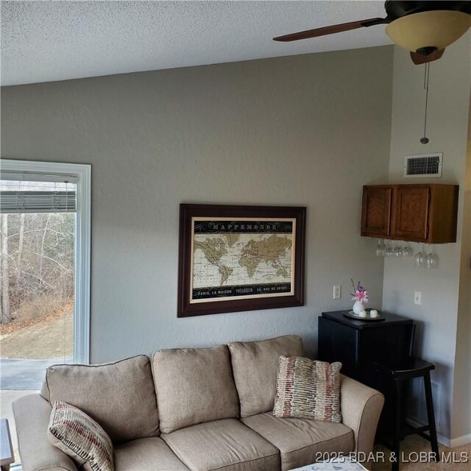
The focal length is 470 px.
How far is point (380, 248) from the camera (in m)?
4.03
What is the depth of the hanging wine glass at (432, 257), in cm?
369.1
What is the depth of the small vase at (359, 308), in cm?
369.7
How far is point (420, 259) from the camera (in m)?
3.73
